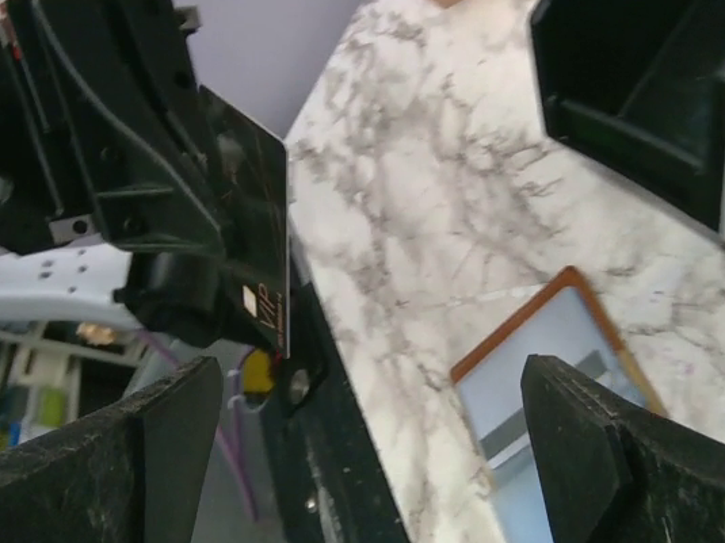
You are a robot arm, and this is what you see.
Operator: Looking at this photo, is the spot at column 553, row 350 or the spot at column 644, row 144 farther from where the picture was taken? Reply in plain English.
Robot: Given the spot at column 553, row 350 and the spot at column 644, row 144, the farther one from the lens is the spot at column 553, row 350.
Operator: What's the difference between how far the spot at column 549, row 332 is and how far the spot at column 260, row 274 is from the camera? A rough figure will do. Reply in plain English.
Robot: The camera's distance to the spot at column 549, row 332 is greater than its distance to the spot at column 260, row 274 by 3 in.
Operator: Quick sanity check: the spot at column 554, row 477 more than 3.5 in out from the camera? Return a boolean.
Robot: true
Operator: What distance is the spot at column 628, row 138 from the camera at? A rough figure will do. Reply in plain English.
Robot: The spot at column 628, row 138 sits 10 in from the camera.
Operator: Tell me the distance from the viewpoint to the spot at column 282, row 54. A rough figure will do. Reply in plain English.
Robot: The spot at column 282, row 54 has a depth from the camera of 28 in.
